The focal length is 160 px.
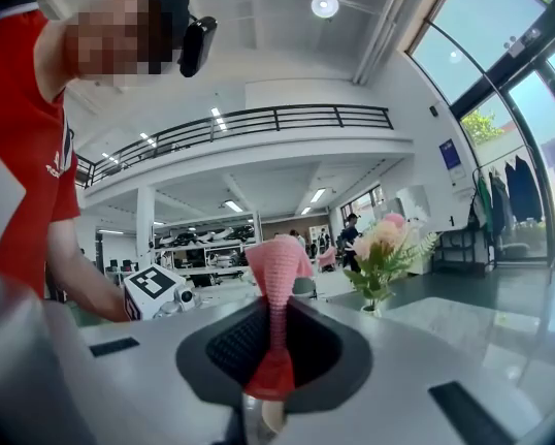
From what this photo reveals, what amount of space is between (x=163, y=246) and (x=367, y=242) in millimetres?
3178

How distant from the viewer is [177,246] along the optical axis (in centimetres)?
242.1

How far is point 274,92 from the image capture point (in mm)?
3029

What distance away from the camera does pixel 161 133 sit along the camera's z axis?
2682 mm

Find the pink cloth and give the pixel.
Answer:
[279, 263]

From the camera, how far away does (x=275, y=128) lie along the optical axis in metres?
2.678

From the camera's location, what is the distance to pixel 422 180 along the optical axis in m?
2.336

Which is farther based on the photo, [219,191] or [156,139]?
[219,191]

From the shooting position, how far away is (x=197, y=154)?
230.3cm

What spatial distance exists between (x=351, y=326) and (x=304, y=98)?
13.578ft

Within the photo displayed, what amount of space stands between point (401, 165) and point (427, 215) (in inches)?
50.43

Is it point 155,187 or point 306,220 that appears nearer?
point 155,187

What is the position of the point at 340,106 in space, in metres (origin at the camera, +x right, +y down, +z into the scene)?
(1.361, -2.507, 2.757)

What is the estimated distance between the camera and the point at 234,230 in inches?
102.32

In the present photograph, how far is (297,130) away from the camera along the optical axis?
237.4 centimetres

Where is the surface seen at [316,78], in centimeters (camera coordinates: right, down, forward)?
(96.9, -369.1, 307.5)

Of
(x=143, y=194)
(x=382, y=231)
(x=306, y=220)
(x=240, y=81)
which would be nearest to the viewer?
(x=382, y=231)

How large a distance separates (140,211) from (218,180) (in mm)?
1704
